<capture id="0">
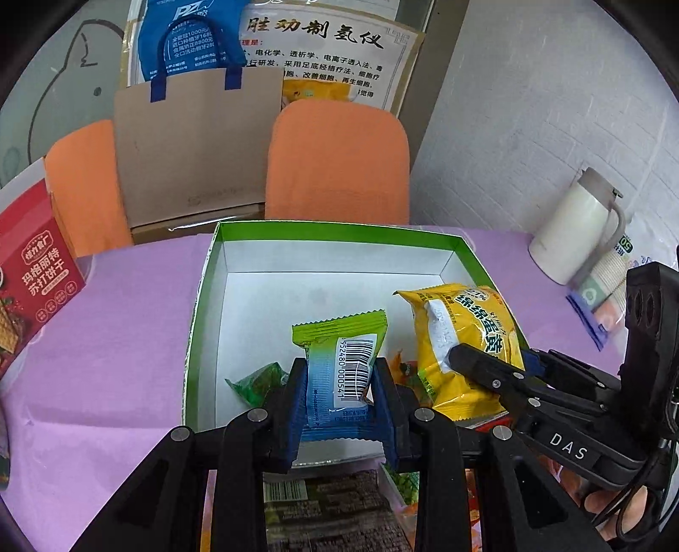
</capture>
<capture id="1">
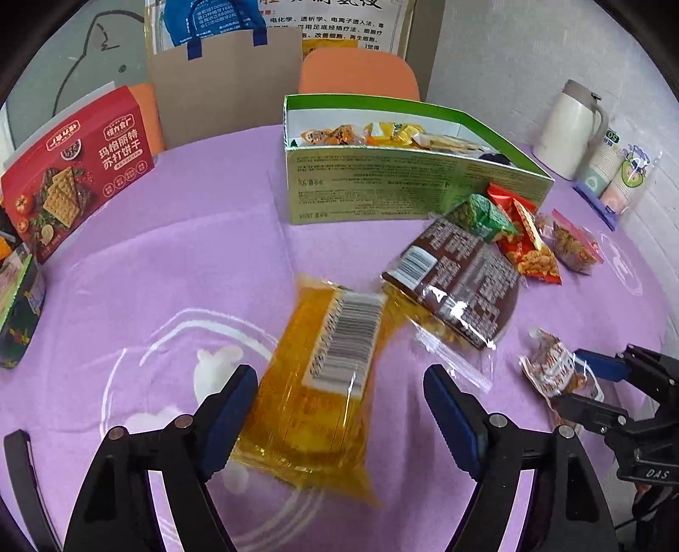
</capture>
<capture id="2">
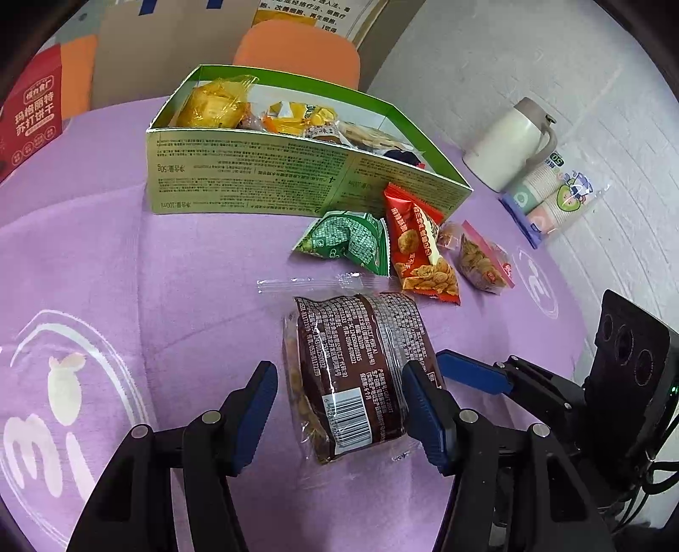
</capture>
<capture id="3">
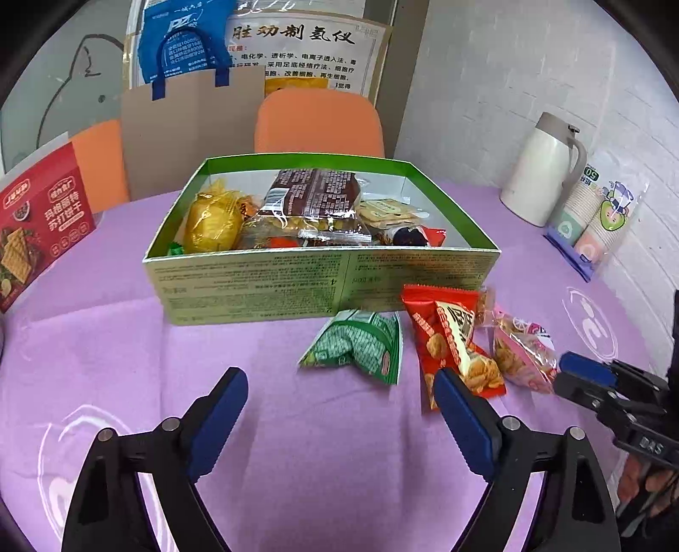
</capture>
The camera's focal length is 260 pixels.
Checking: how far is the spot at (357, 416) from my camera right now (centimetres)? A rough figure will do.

15

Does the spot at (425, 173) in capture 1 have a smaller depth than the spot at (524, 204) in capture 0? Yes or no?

yes

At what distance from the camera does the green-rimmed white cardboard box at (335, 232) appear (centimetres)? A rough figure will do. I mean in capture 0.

25

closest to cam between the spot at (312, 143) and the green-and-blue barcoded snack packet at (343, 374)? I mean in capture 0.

green-and-blue barcoded snack packet at (343, 374)

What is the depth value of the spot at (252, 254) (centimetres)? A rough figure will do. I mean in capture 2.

16

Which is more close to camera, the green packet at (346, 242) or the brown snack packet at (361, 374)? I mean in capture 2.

brown snack packet

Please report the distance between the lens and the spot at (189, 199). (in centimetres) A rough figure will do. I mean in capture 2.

14

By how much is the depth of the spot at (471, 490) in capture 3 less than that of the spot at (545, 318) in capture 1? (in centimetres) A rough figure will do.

4

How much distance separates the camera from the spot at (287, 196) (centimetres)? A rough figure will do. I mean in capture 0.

50

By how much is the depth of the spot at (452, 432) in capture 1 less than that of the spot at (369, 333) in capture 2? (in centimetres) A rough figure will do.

5

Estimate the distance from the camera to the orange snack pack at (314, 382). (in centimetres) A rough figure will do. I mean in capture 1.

11

